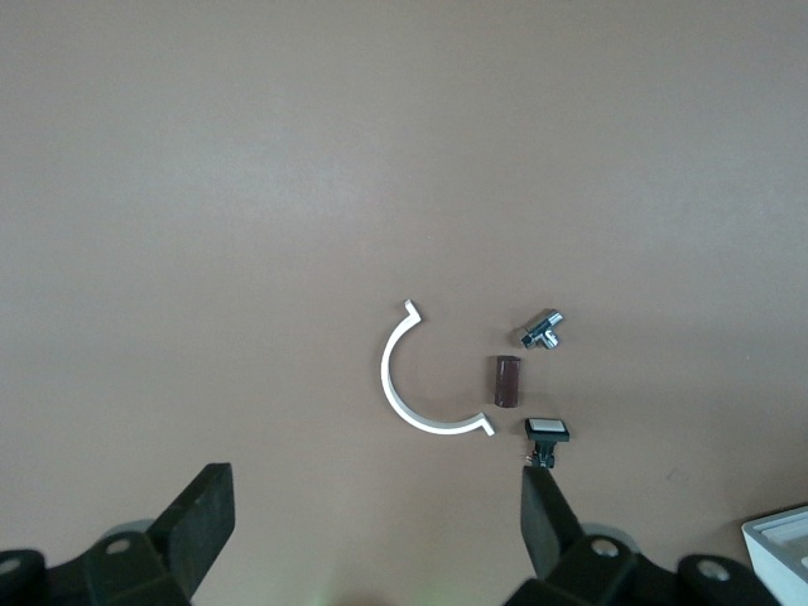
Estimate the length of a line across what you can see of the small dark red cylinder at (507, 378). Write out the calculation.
True span ~ 6.4 cm
Opposite edges: (506, 407), (508, 356)
Span in the image = sqrt((508 - 506)**2 + (407 - 356)**2) = 51 px
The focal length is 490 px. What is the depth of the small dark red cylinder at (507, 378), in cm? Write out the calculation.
Depth = focal length * true span / span in the image = 490 * 6.4 / 51 = 61.5 cm
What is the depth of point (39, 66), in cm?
60.8
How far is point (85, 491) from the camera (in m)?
0.684
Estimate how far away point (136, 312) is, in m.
0.645
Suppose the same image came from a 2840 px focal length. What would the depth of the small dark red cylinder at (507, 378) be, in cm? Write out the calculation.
Depth = focal length * true span / span in the image = 2840 * 6.4 / 51 = 356.4 cm
